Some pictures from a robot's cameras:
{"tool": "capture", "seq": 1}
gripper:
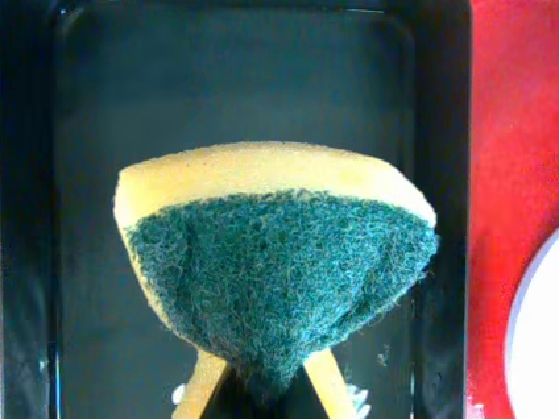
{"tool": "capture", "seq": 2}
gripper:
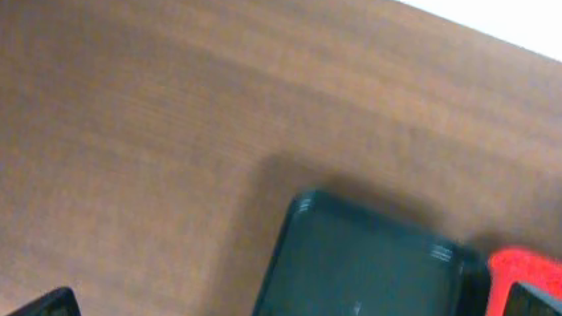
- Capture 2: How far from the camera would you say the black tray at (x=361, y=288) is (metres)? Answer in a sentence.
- The camera sees the black tray at (x=361, y=288) at a depth of 0.388 metres.
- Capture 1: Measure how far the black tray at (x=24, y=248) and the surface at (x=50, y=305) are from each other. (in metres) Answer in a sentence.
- The Euclidean distance from the black tray at (x=24, y=248) to the surface at (x=50, y=305) measures 0.035 metres.
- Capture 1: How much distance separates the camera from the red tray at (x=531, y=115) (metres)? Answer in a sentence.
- As far as I can tell, the red tray at (x=531, y=115) is 0.227 metres from the camera.
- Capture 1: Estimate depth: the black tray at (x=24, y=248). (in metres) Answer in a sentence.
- The estimated depth of the black tray at (x=24, y=248) from the camera is 0.172 metres.
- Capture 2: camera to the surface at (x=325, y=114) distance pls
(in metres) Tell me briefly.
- The surface at (x=325, y=114) sits 0.440 metres from the camera.
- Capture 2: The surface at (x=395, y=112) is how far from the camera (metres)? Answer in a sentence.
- From where the picture was taken, the surface at (x=395, y=112) is about 0.450 metres away.
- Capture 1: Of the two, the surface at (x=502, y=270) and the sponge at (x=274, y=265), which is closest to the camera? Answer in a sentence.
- In the depth comparison of the surface at (x=502, y=270) and the sponge at (x=274, y=265), the closer one is the sponge at (x=274, y=265).
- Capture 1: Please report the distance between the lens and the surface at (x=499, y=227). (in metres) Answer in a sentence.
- The camera is separated from the surface at (x=499, y=227) by 0.224 metres.
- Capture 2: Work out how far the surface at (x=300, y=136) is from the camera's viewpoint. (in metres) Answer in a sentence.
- The picture puts the surface at (x=300, y=136) at a depth of 0.430 metres.
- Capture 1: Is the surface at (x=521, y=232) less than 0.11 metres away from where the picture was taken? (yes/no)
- no
